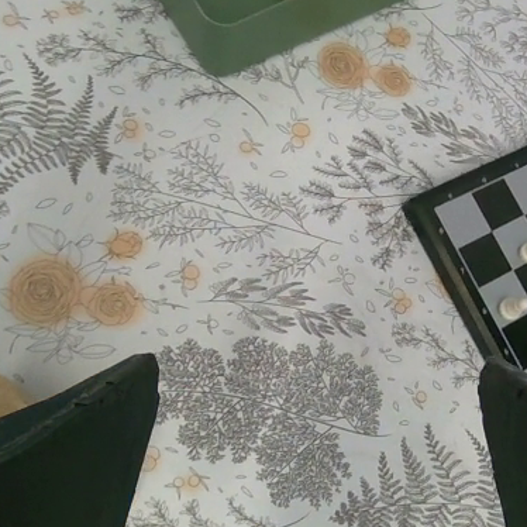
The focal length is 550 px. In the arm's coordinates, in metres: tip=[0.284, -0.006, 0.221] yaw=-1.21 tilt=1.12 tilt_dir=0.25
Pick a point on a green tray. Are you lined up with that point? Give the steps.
Green tray: at (224, 6)
Spot straight below the gripper: (243, 402)
Gap right in the image ≈ -0.028 m
Gap up in the image ≈ 0.285 m
Image right, in the arm's axes = (cos(yaw), sin(yaw)) = (cos(-1.21), sin(-1.21)) = (0.353, -0.936)
Image up, in the arm's axes = (-sin(yaw), cos(yaw)) = (0.936, 0.353)
Move = gap right * image right + gap up * image up = -0.028 * (0.353, -0.936) + 0.285 * (0.936, 0.353) = (0.257, 0.127) m
Goal = tip + move = (0.284, -0.006) + (0.257, 0.127) = (0.541, 0.121) m
Length of the move = sqrt(0.257^2 + 0.127^2) = 0.287 m
Lined up (within 0.02 m)? 0.287 >= 0.02, so no
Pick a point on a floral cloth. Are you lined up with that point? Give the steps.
Floral cloth: at (89, 200)
Spot straight below the gripper: (243, 402)
Gap right in the image ≈ -0.105 m
Gap up in the image ≈ 0.126 m
Image right, in the arm's axes = (cos(yaw), sin(yaw)) = (cos(-1.21), sin(-1.21)) = (0.353, -0.936)
Image up, in the arm's axes = (-sin(yaw), cos(yaw)) = (0.936, 0.353)
Move = gap right * image right + gap up * image up = -0.105 * (0.353, -0.936) + 0.126 * (0.936, 0.353) = (0.081, 0.143) m
Goal = tip + move = (0.284, -0.006) + (0.081, 0.143) = (0.365, 0.137) m
Length of the move = sqrt(0.081^2 + 0.143^2) = 0.164 m
Lined up (within 0.02 m)? 0.164 >= 0.02, so no
